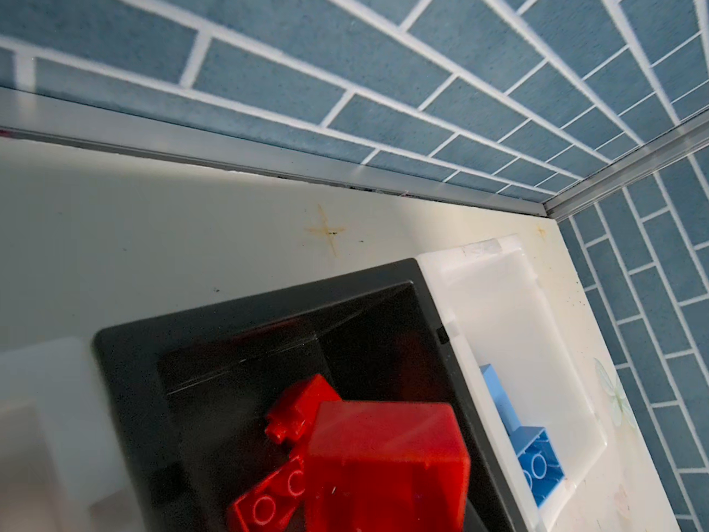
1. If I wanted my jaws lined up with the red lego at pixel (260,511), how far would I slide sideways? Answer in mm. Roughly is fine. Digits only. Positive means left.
+47
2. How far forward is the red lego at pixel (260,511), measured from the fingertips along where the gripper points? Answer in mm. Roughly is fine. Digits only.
30
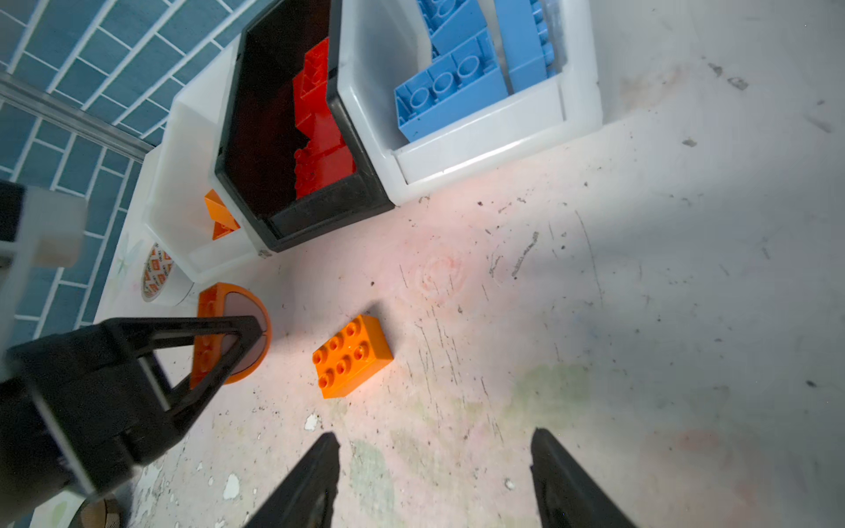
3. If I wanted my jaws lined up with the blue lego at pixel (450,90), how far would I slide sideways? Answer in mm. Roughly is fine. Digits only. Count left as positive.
-13
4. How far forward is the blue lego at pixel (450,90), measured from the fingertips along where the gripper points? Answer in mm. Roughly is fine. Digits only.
138
